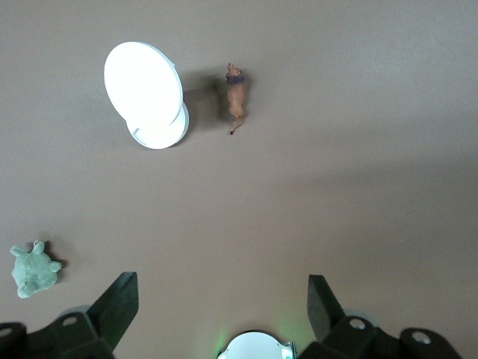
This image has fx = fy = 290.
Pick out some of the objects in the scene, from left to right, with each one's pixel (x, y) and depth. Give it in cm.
mint green plush toy: [33, 271]; 62.8 cm
white dome device: [143, 85]; 38.0 cm
brown toy animal: [235, 80]; 50.8 cm

